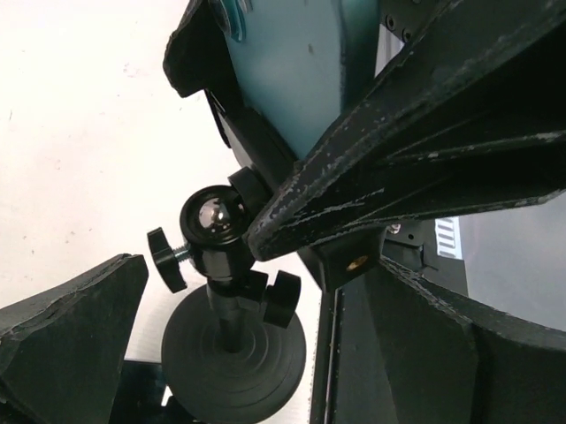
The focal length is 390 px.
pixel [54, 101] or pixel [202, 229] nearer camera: pixel [202, 229]
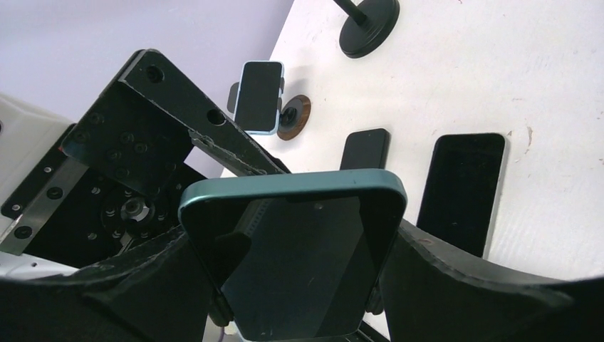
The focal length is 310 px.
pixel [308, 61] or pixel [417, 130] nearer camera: pixel [417, 130]
